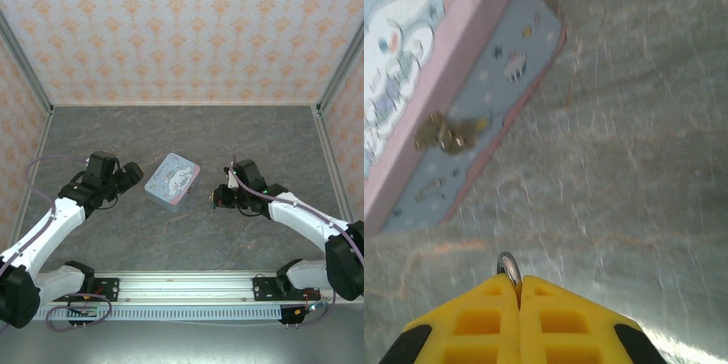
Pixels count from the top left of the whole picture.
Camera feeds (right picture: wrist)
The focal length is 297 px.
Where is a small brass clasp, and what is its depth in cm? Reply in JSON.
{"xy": [447, 135], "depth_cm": 15.7}
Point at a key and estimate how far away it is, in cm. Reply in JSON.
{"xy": [509, 267], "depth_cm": 9.5}
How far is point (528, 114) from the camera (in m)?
0.192
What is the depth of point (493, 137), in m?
0.195
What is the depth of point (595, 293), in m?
0.167
